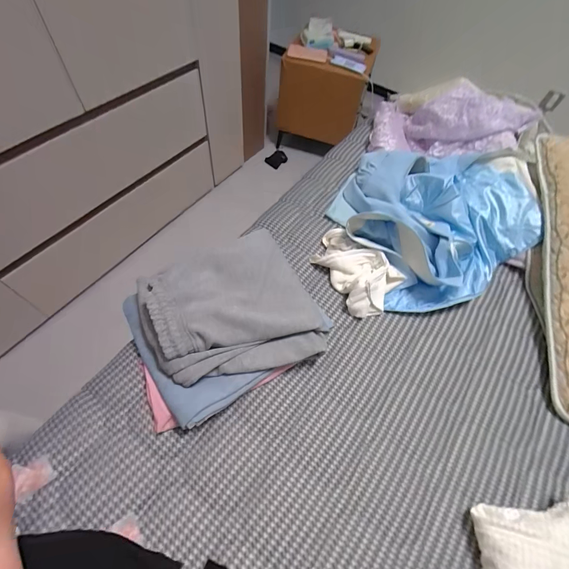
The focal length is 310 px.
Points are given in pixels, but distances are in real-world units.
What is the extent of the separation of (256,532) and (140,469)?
0.204 meters

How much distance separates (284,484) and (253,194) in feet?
4.445

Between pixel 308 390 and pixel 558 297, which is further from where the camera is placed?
pixel 558 297

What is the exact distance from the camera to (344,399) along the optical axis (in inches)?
22.86

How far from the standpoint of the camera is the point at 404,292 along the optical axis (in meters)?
0.705

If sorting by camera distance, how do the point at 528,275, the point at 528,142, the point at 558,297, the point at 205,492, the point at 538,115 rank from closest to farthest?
1. the point at 205,492
2. the point at 558,297
3. the point at 528,275
4. the point at 538,115
5. the point at 528,142

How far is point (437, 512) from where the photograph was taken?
500mm

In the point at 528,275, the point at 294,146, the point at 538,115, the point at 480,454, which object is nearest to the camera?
the point at 480,454

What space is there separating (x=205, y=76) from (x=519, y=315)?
808 mm

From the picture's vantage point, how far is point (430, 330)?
67.2 cm

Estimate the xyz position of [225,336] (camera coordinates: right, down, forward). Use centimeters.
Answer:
(-9.8, 8.7, 51.3)

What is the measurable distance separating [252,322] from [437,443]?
1.316 ft

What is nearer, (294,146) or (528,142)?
(528,142)

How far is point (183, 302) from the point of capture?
1.765 feet

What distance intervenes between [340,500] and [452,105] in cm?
98.9

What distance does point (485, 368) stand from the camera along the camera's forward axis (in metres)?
0.633

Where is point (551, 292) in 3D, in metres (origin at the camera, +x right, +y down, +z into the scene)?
(0.577, 0.017, 0.664)

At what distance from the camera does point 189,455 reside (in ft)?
1.658

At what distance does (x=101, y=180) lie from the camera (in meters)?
1.025

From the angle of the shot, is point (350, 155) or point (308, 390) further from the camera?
point (350, 155)

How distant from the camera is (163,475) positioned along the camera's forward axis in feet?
1.601

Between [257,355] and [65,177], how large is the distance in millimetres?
981

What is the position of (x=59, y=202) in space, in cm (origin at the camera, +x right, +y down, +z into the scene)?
(-81.7, -29.8, 111.7)
